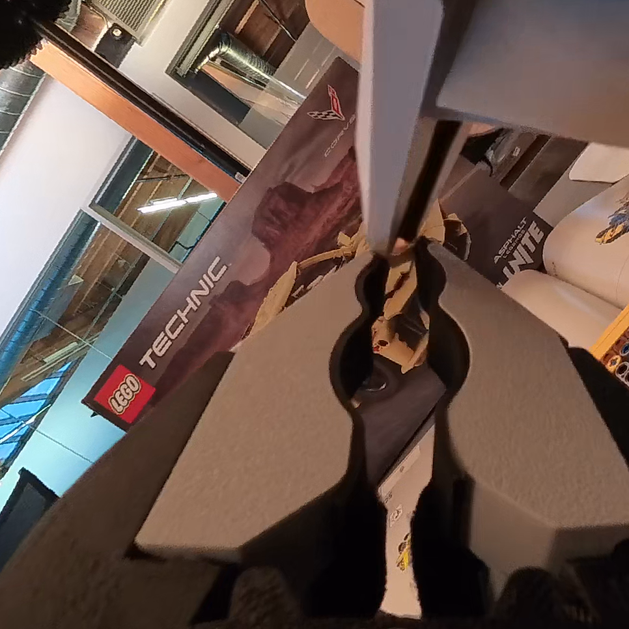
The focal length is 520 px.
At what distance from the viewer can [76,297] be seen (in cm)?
486.8

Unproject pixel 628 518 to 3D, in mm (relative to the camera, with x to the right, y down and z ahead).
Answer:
(40, 26, 61)

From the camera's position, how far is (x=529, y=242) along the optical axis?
457mm

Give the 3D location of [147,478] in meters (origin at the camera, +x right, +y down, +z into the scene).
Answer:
(-0.022, 0.022, 0.078)

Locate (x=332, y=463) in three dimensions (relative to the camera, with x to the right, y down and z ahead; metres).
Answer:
(0.003, 0.021, 0.075)

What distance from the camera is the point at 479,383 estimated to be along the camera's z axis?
85mm

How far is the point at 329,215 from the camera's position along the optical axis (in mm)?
471

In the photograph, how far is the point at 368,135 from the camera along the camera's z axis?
10.4 cm

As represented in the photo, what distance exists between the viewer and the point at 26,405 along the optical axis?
510.1 centimetres

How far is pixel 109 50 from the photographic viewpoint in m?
3.750

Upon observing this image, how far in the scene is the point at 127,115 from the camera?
2595mm

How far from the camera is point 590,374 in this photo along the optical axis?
8.3 cm
